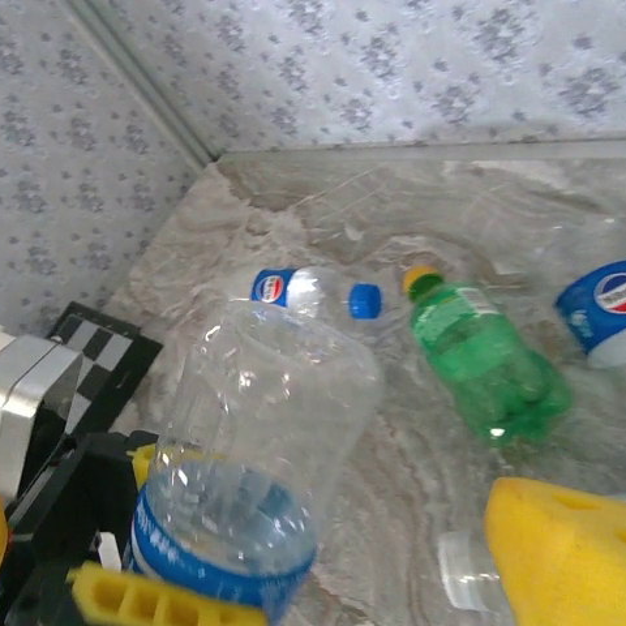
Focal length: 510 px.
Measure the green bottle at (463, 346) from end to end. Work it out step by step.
True span ~ 15.0 cm
Edge pixels: (404, 284), (545, 433)
Apparent span = sqrt((545 - 404)**2 + (433 - 284)**2) = 205 px
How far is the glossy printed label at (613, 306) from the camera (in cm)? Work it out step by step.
True span ~ 3.9 cm
Edge pixels: (594, 270), (625, 328)
Apparent span = sqrt((625 - 594)**2 + (328 - 270)**2) = 66 px
Depth = focal length * true span / apparent span = 510 * 3.9 / 66 = 30.1 cm
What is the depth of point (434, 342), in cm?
34.5
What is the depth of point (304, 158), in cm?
65.7
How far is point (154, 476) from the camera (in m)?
0.183
